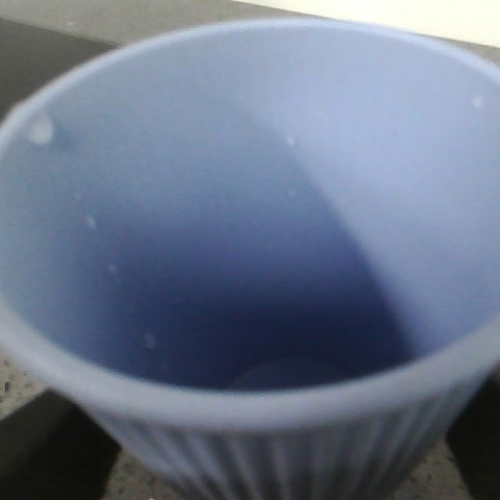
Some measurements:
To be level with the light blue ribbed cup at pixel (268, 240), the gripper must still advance 1.8 centimeters.
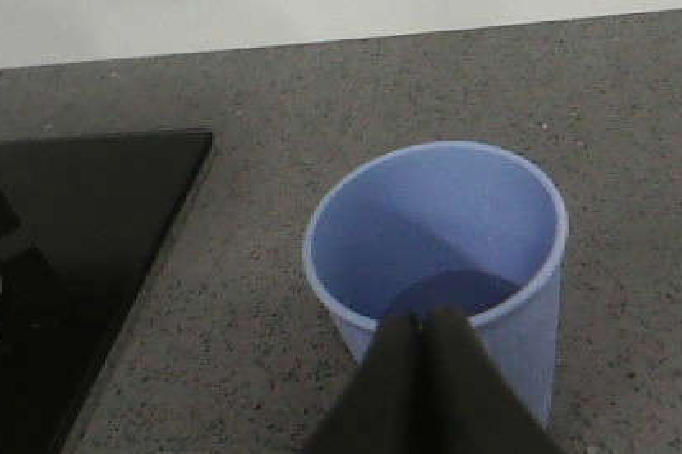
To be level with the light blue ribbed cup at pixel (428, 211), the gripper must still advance 16.9 centimeters.
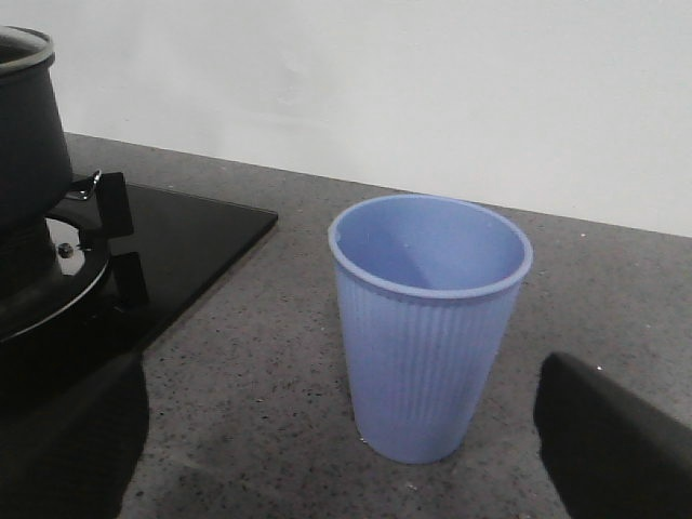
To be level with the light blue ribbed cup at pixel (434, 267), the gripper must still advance 12.9 centimeters.
